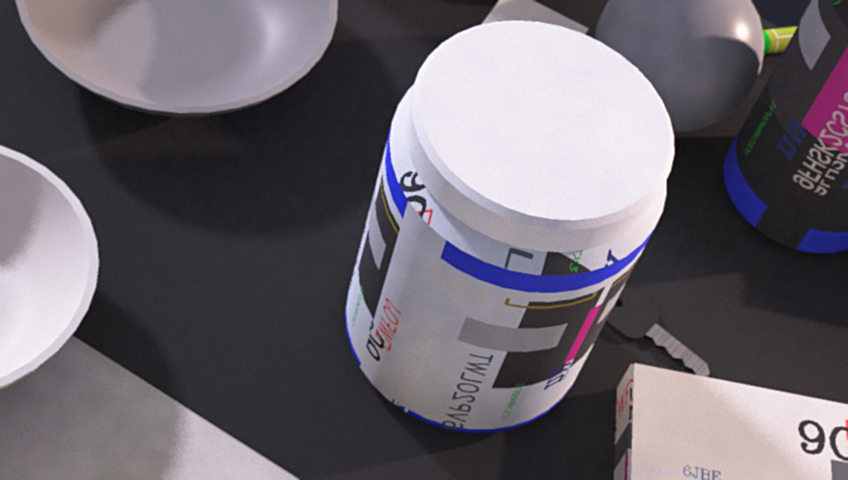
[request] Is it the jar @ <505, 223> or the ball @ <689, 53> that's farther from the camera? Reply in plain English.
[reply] The ball is further away.
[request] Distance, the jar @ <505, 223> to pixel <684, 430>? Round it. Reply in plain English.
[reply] Looks like 13 cm.
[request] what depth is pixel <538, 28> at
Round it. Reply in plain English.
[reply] It's about 46 cm away.
